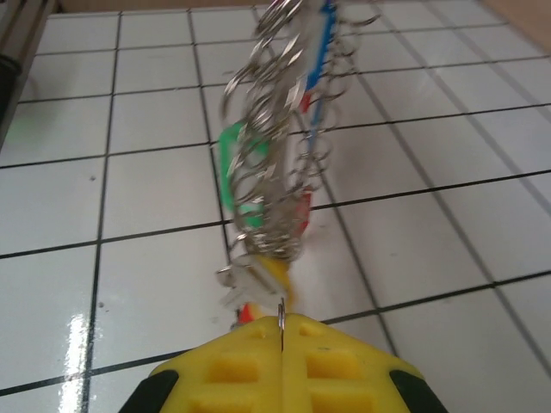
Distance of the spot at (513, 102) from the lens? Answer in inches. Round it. about 16 in
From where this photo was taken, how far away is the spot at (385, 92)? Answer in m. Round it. about 0.41 m
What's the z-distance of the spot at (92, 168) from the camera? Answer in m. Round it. about 0.32 m
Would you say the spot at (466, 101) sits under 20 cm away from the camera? no
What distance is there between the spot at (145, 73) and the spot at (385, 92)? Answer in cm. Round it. about 29 cm
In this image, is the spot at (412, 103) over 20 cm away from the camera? yes
